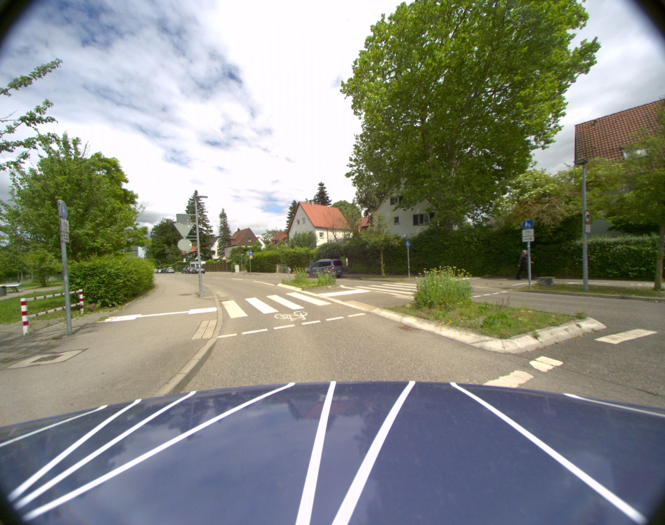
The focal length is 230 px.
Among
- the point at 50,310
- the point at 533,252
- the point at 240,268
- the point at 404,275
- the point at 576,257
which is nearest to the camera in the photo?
the point at 50,310

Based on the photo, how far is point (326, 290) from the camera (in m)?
13.0

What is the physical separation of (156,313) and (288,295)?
5.46 meters

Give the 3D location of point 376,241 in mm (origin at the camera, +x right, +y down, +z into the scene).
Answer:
(3135, -1748, 17133)

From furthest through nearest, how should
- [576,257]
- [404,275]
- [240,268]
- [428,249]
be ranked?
1. [240,268]
2. [404,275]
3. [428,249]
4. [576,257]

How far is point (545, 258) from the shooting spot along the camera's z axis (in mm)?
13453

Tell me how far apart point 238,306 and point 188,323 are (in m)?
2.79

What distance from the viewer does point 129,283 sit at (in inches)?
424

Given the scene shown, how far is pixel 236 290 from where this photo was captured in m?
15.8

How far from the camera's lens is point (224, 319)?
25.3ft

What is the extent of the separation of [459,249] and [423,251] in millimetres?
2482

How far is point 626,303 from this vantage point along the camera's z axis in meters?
7.88

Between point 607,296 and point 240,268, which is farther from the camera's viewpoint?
point 240,268

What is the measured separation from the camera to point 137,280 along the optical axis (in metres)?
12.1

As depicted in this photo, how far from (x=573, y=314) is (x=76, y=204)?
1747cm

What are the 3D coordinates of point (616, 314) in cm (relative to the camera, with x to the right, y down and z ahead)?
(800, 139, 660)

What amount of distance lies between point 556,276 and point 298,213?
35.4 m

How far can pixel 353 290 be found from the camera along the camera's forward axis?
12.8m

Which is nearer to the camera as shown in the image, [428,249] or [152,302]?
[152,302]

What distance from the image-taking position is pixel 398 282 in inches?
631

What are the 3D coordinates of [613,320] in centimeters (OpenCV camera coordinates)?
(712, 141, 594)

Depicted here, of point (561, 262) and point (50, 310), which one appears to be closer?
point (50, 310)

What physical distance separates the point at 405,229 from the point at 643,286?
19.6 meters
